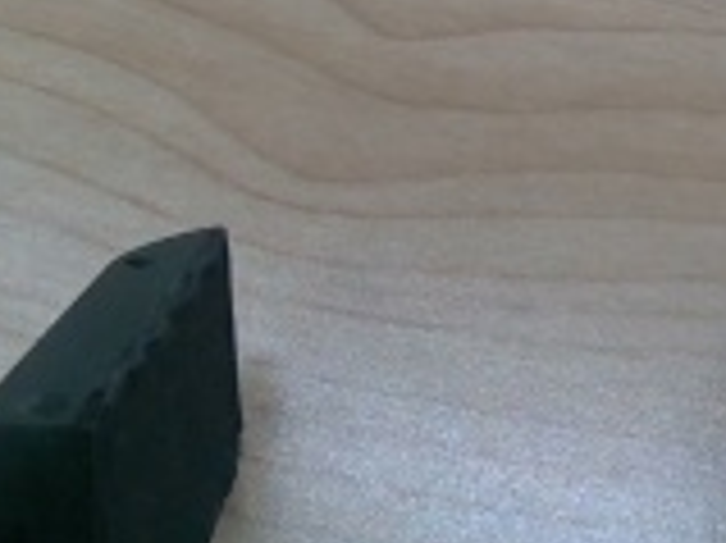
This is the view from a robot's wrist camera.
Depth difference? the spot at x=595, y=394 vs. the spot at x=184, y=303. Reply in plain English. Answer: The spot at x=595, y=394 is farther by 2.8 cm.
For this image, determine the depth of the spot at x=710, y=499. Reply in plain English. Answer: The spot at x=710, y=499 sits about 10.3 cm away.
Depth estimate for the spot at x=376, y=52, please. Reply in plain English. Answer: Roughly 13.4 cm from the viewpoint.
Work out how far the spot at x=340, y=485 is from the camera's viewpoint. Reply in plain English. Answer: 10.6 cm.
